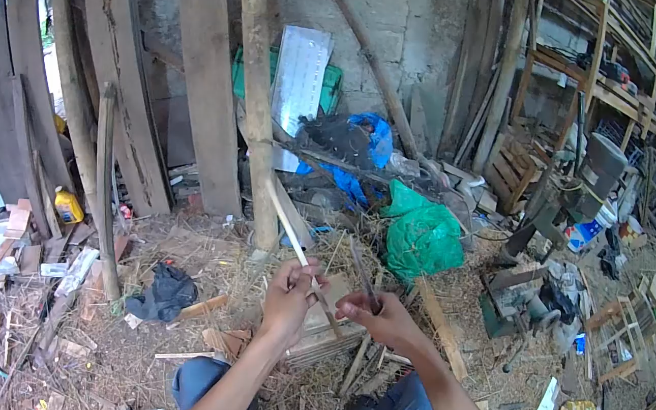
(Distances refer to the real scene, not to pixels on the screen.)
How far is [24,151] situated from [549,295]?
231.5cm

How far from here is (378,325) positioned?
392 millimetres

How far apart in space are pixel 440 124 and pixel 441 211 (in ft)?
2.398

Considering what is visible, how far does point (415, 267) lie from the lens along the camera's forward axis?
1.057 m

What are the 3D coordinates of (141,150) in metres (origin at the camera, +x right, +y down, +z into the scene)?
(-0.731, -0.230, 1.077)

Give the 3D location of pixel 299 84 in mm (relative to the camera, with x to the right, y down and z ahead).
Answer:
(-114, -544, 1342)

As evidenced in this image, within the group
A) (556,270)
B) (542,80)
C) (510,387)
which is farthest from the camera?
(542,80)

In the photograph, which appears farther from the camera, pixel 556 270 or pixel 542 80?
pixel 542 80

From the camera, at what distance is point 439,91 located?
1570 mm

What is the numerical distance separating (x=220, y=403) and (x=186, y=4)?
1128 millimetres

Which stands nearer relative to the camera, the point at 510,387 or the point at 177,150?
the point at 510,387

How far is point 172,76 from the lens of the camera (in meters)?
1.326

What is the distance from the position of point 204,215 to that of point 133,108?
55.0cm

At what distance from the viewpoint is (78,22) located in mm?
873

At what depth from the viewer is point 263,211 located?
3.490 ft

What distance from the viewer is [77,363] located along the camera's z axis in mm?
691

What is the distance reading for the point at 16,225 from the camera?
2.759 ft

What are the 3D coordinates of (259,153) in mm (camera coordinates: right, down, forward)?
(-219, -168, 989)

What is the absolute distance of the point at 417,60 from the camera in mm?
1499

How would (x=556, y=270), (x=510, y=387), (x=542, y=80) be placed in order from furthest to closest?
(x=542, y=80) > (x=556, y=270) > (x=510, y=387)

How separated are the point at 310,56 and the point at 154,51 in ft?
2.238

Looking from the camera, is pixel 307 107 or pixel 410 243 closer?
pixel 410 243

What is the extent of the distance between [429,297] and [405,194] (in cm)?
38.2
